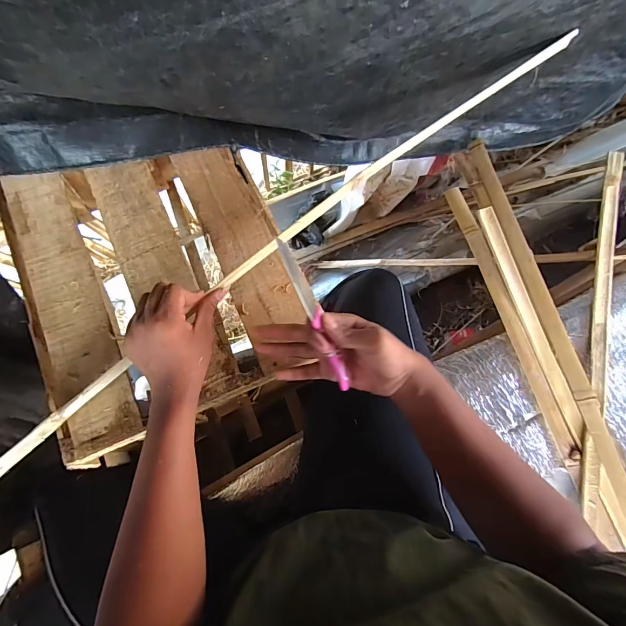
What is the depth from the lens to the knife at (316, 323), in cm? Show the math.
Edge pixels: (281, 240), (349, 388)
True size across the line of sight ≈ 16.7 cm
Apparent size = √((349 - 281)² + (388 - 240)²) = 163 px
Focal length ≈ 370 px
Distance = focal length × true size / apparent size = 370 × 16.7 / 163 = 37.9 cm
